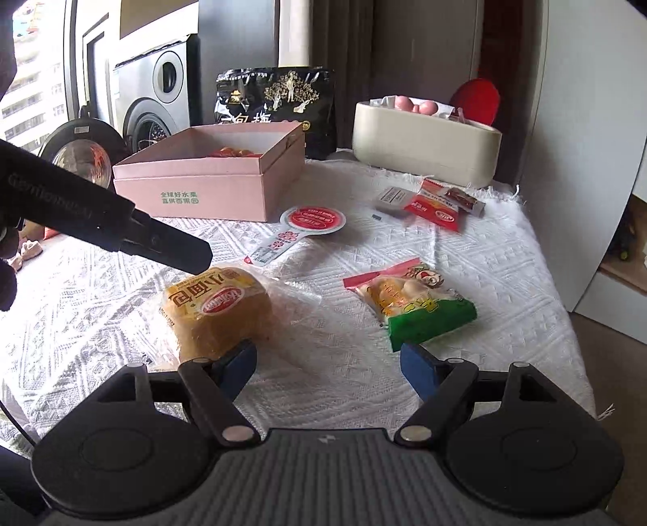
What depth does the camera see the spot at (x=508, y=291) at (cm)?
Looks like 23.1cm.
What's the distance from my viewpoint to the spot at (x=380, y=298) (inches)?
8.1in, roughly.
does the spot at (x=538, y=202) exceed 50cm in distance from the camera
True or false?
true
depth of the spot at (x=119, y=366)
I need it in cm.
It's roughly 15.1cm from the lens.
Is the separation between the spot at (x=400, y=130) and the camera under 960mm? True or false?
true
